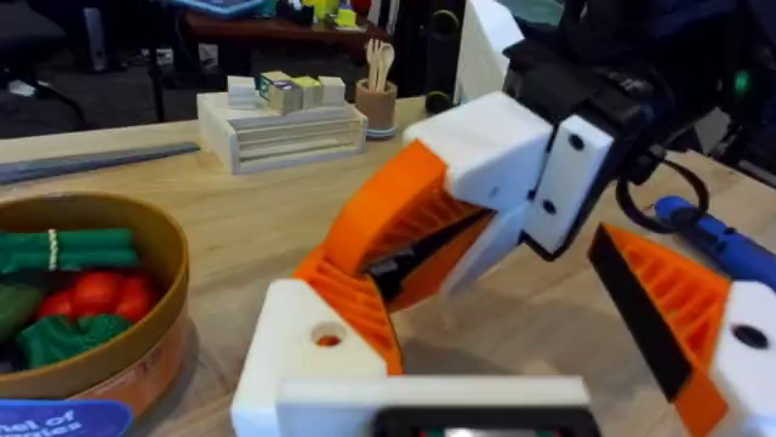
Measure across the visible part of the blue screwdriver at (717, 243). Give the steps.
True size ≈ 4.2 cm
Edges: (709, 256), (728, 226)
Apparent size = sqrt((728 - 709)^2 + (256 - 226)^2) = 36 px
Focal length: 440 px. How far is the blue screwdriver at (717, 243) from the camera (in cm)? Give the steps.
Depth = focal length * true size / apparent size = 440 * 4.2 / 36 = 51.3 cm
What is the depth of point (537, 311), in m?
0.415
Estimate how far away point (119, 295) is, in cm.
27.1
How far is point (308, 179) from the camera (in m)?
0.529
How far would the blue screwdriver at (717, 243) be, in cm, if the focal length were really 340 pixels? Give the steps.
Depth = focal length * true size / apparent size = 340 * 4.2 / 36 = 39.7 cm
